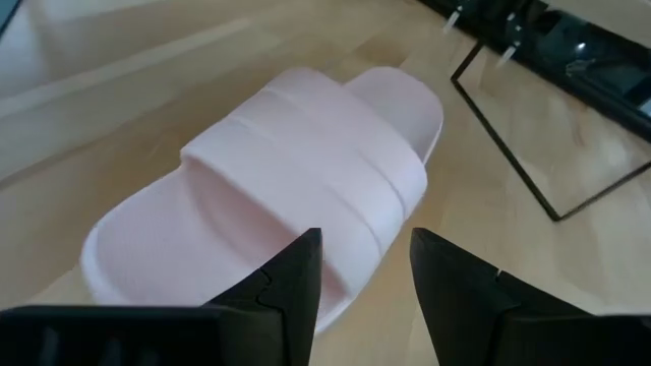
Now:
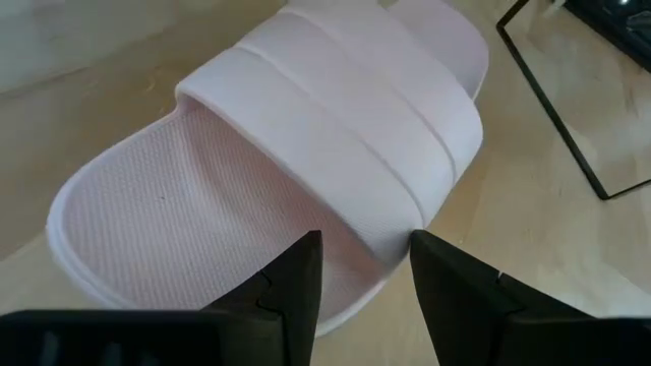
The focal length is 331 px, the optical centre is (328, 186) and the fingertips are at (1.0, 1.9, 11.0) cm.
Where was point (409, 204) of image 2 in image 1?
[369, 238]
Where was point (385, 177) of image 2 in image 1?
[348, 217]
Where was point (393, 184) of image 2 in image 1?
[356, 222]
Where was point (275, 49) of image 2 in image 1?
[259, 119]
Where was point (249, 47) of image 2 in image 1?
[240, 118]
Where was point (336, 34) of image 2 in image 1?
[305, 107]
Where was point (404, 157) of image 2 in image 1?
[364, 199]
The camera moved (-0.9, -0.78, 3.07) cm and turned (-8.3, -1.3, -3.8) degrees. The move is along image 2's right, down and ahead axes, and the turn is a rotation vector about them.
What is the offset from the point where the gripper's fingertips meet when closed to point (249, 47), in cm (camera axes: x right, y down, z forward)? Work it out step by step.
In image 1: (240, 118)
Lens distortion: small, but there's too little parallax to triangulate reliably
Estimated depth ≈ 10.3 cm
Right of the camera = (x - centre x) * depth / focal length = (249 - 328) * 10.3 / 331 = -2.5 cm
Down from the camera = (y - centre y) * depth / focal length = (47 - 186) * 10.3 / 331 = -4.3 cm
From the fingertips = (right, down, depth) - fingertips = (-2.5, -4.3, 10.3) - (1.0, 1.9, 11.0) = (-3.5, -6.2, -0.7) cm
Between the fingers? no
